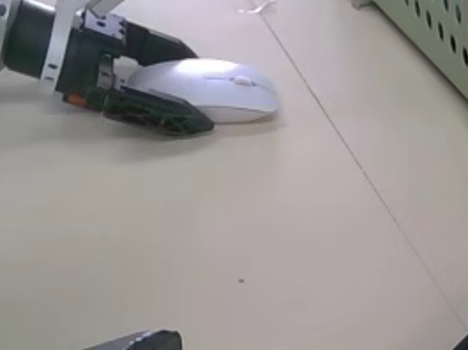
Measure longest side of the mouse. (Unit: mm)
104 millimetres.

